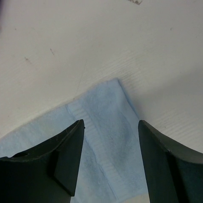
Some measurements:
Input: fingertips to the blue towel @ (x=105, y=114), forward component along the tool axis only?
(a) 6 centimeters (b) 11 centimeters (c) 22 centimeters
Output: a
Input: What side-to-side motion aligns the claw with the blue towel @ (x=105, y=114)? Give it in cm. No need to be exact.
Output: Left by 1 centimeter.
